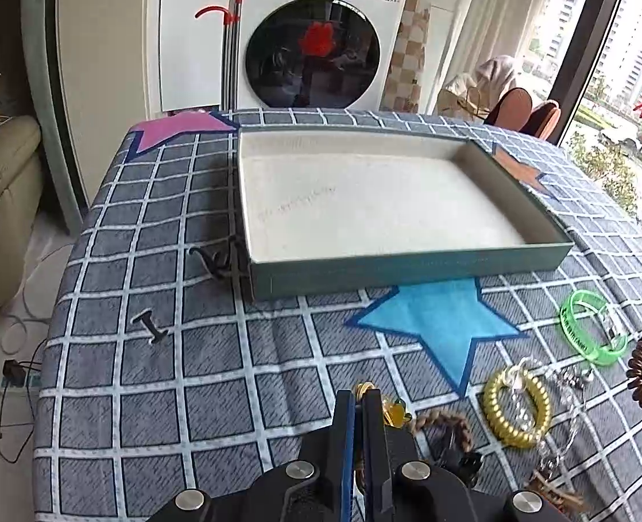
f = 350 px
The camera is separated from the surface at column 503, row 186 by 36.5 centimeters.
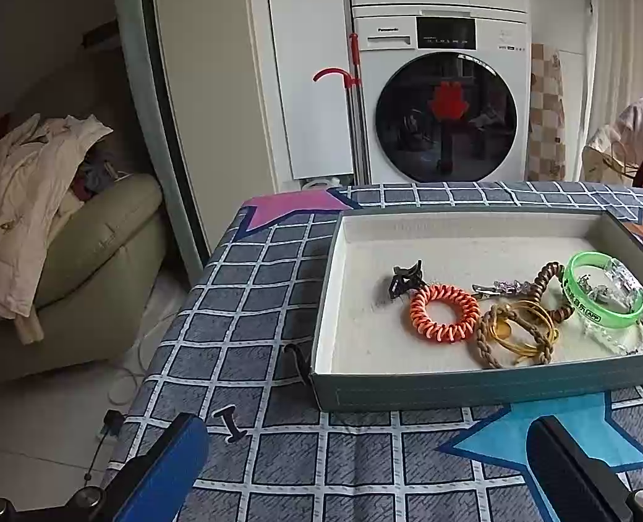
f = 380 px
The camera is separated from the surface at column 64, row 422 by 88.7 centimeters.
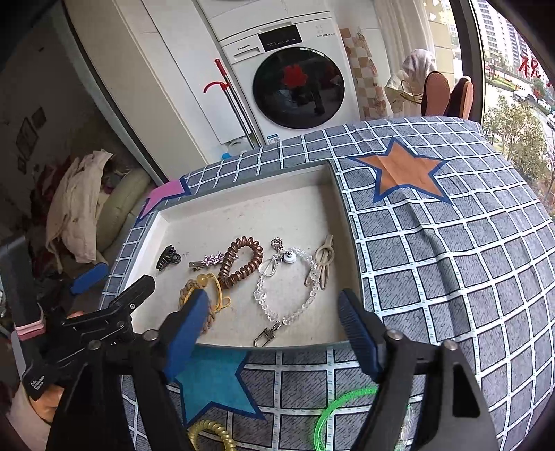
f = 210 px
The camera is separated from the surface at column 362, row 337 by 7.5 centimeters.
